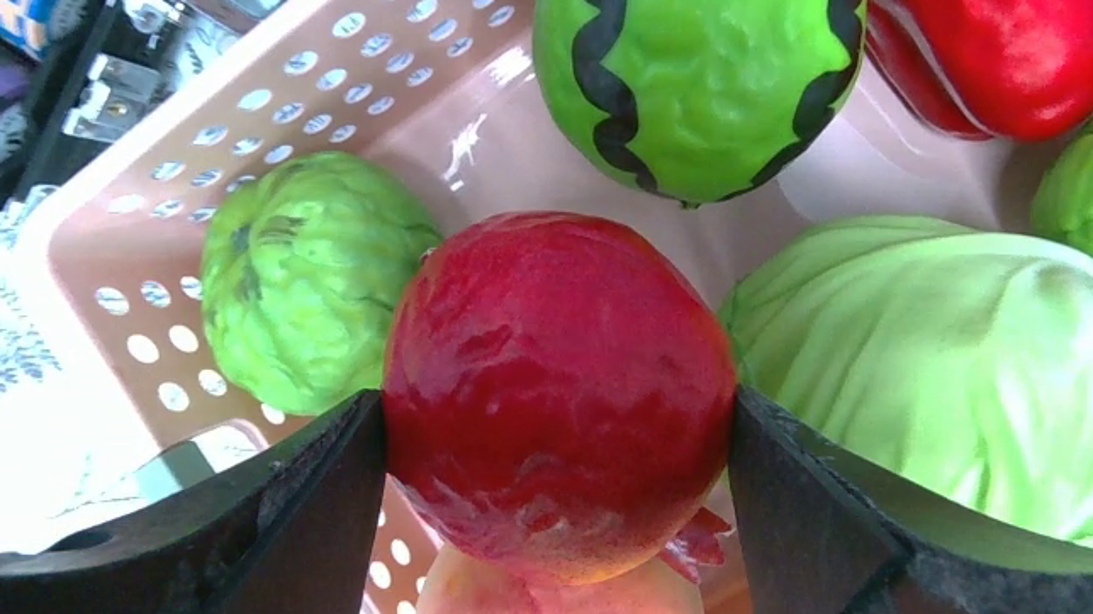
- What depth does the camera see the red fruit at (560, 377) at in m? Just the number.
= 0.119
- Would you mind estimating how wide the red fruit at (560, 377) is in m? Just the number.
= 0.063
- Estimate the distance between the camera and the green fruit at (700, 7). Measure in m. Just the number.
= 0.150
